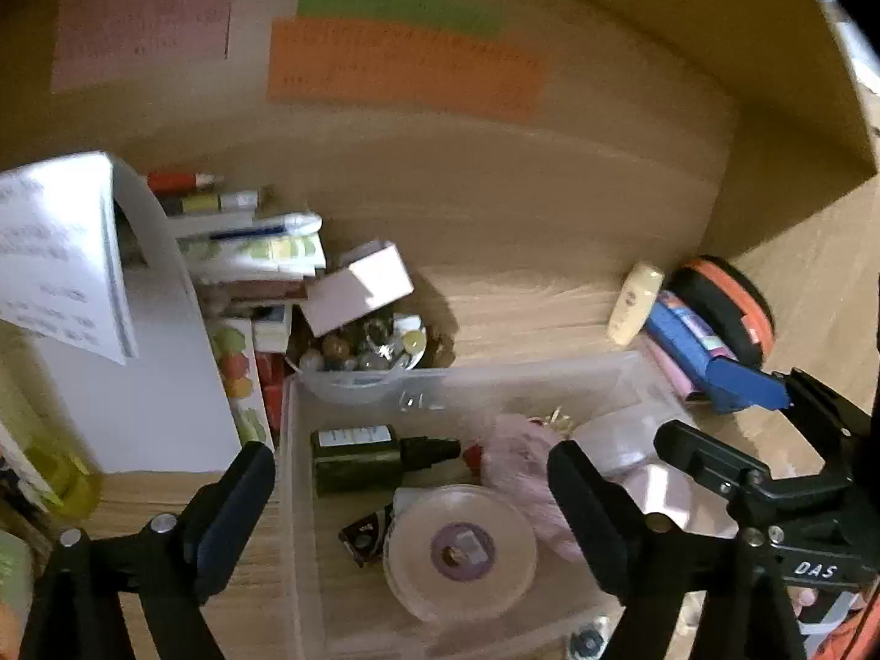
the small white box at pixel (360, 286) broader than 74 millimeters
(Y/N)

N

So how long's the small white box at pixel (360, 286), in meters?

0.071

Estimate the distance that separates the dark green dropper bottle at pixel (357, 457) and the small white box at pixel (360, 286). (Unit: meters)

0.105

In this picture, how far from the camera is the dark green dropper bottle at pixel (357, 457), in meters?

0.207

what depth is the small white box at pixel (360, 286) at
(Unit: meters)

0.234

